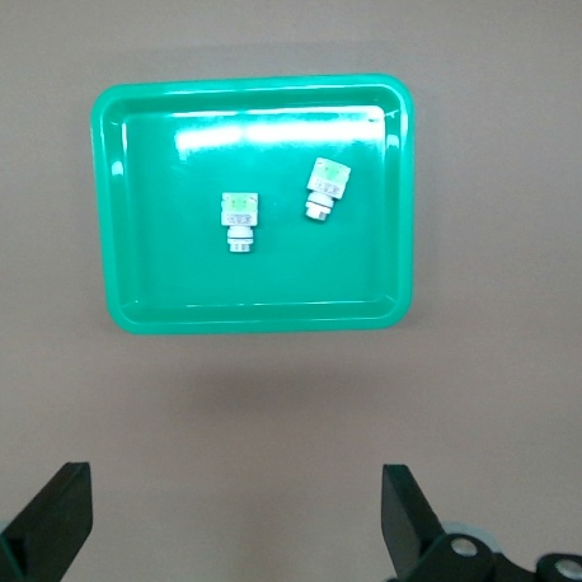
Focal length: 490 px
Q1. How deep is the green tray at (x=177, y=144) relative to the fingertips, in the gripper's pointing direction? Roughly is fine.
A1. about 39 centimeters

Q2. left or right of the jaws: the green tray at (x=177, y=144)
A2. left

